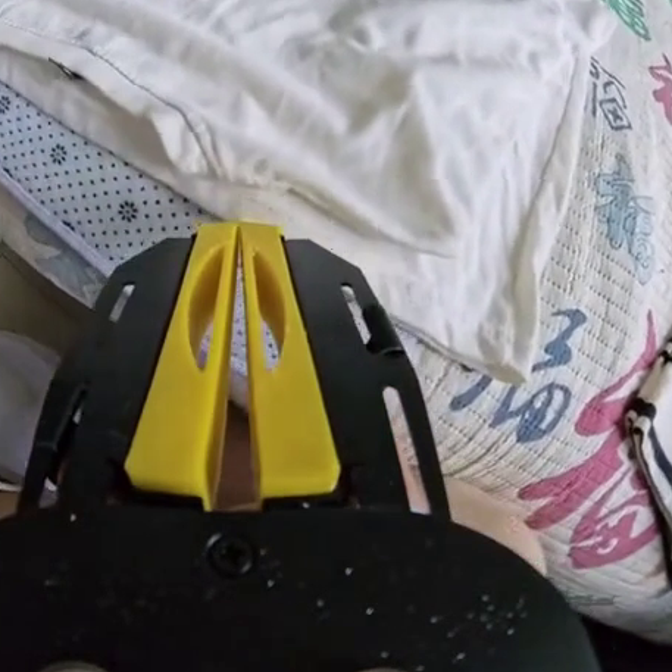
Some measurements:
In three-dimensional space, how far apart are the surface at x=468, y=88 and the surface at x=394, y=131? Roughly is fine.
=> About 6 centimetres
The surface at x=435, y=178 is how far from the surface at x=22, y=391? Roughly is fine.
=> About 49 centimetres
distance camera the surface at x=585, y=178
Roughly is fine.
=> About 27 centimetres
I'm wondering how far the surface at x=585, y=178 is from the surface at x=581, y=302. Roughly is fine.
=> About 9 centimetres
